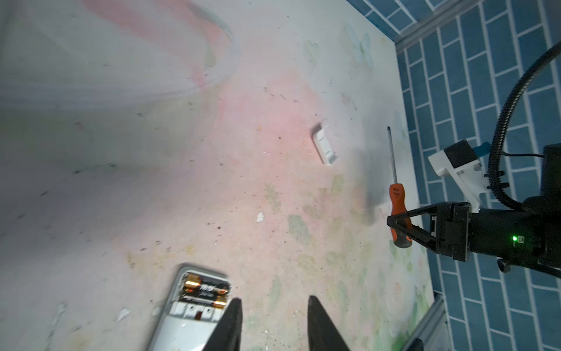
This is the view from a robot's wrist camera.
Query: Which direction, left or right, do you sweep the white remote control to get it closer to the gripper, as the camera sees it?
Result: right
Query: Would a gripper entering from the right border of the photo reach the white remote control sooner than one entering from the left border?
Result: no
